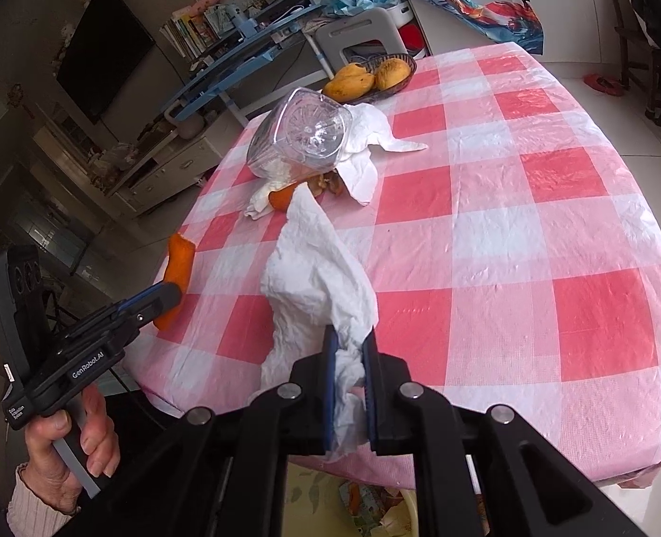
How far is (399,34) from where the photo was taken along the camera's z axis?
0.779 meters

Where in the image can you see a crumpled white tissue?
[314,269]

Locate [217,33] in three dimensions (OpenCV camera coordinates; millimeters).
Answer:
(-584, -1151, 1010)

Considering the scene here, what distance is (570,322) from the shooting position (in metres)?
0.101

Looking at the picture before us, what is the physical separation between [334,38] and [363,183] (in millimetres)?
1078

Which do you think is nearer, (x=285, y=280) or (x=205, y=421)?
(x=205, y=421)

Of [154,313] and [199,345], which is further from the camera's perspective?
[199,345]

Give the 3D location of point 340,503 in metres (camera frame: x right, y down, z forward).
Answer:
(0.010, 0.424, 0.401)

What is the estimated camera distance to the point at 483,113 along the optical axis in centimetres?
21.3

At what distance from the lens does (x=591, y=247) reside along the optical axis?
11.0cm

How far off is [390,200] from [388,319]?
9.6 cm

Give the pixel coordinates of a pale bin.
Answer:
(395, 515)

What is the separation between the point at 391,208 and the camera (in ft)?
0.672

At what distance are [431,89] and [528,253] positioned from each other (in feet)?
0.806

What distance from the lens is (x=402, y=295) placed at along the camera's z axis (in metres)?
0.160

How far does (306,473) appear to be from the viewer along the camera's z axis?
0.350m

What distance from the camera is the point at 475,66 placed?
0.266 m

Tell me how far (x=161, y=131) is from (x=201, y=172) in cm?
38.5
